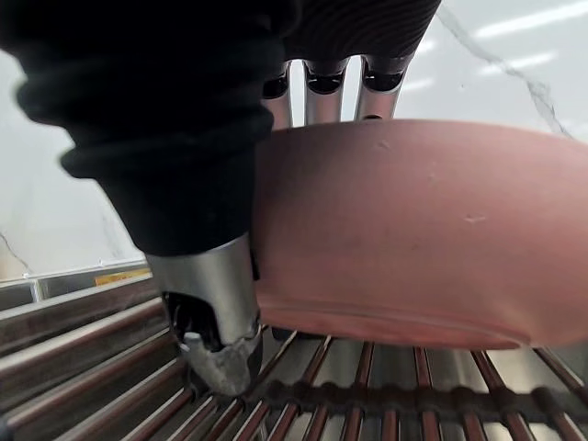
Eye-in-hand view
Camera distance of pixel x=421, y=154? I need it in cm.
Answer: Roughly 6.5 cm
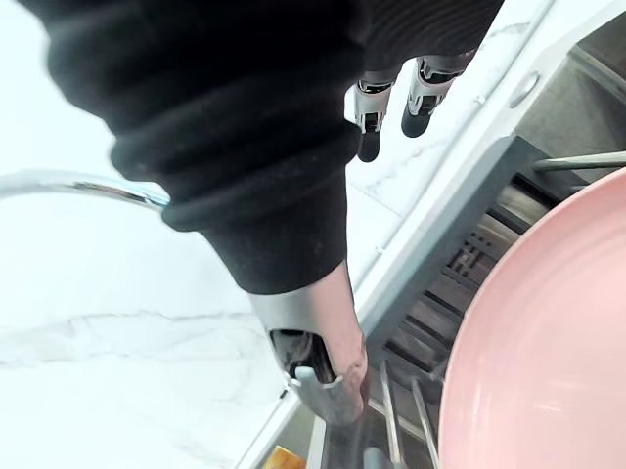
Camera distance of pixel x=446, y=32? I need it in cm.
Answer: Roughly 7.1 cm
